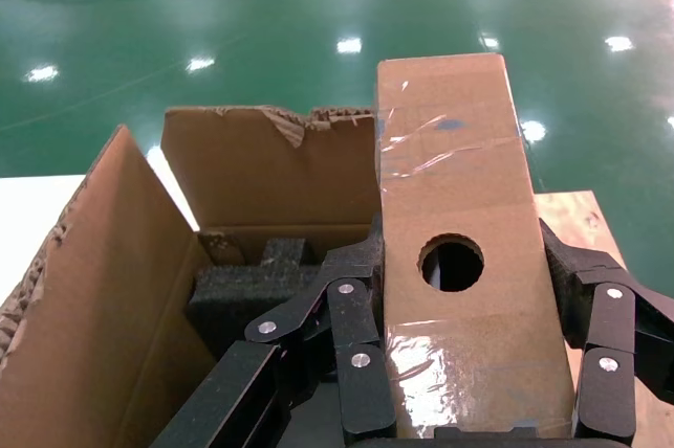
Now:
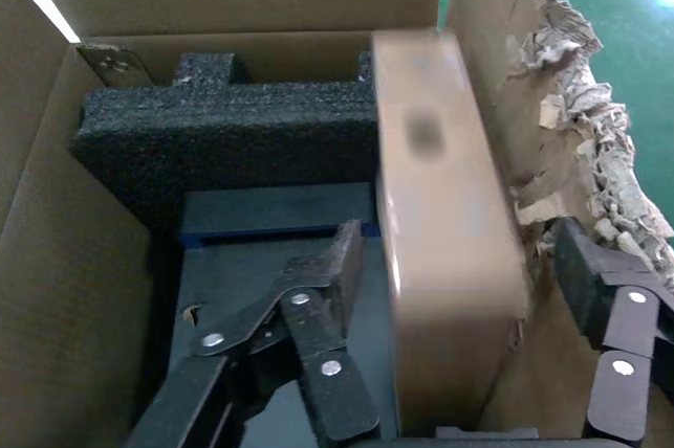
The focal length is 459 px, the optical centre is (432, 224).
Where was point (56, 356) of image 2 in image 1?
out of view
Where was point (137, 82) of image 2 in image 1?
[232, 254]
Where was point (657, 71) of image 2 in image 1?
[668, 212]
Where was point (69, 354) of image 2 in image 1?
out of view
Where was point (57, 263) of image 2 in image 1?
[163, 399]
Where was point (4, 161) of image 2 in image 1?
[148, 326]
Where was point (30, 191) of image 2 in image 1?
[158, 345]
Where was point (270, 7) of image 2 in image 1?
[335, 210]
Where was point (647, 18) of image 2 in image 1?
[656, 164]
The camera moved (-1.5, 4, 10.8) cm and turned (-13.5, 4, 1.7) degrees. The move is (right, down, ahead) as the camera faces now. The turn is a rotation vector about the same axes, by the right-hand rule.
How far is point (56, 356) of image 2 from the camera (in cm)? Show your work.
In image 1: out of view, so can't triangulate
Depth ≈ 28.7 cm
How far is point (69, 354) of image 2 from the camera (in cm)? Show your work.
In image 1: out of view, so can't triangulate
Depth ≈ 30.0 cm
